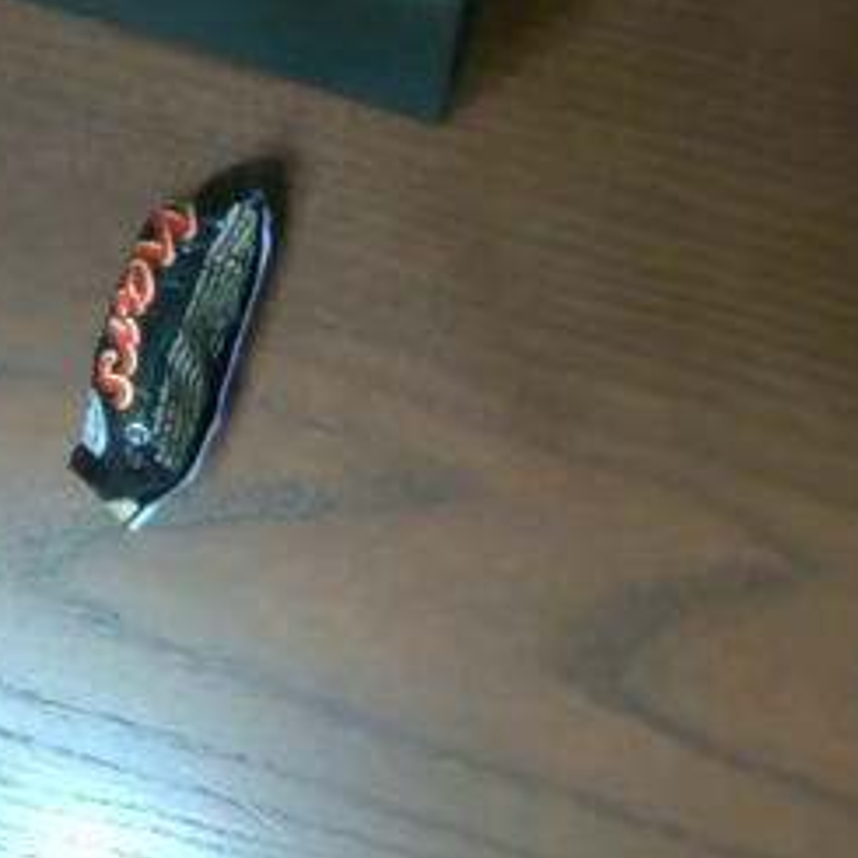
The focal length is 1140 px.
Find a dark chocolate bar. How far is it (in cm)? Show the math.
Position in the image: (176, 330)
Edge pixels: (120, 516), (222, 177)
Span in the image = √((222 - 120)² + (516 - 177)²) = 354 px
True span ≈ 8.5 cm
Distance from the camera = focal length · true span / span in the image = 1140 · 8.5 / 354 = 27.4 cm
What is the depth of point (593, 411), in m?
0.273
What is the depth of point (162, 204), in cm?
27.1
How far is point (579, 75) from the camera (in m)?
0.264
